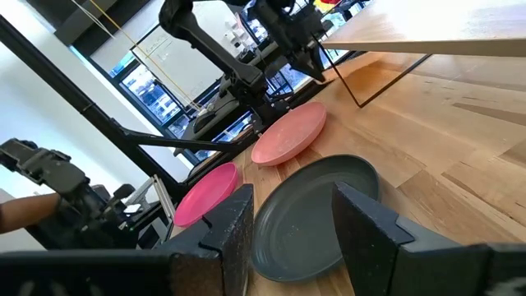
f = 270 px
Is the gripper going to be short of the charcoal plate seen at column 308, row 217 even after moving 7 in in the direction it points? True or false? True.
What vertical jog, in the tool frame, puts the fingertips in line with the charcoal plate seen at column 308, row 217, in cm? Down: 16.0 cm.
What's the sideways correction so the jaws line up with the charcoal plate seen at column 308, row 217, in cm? Right: 4.5 cm.
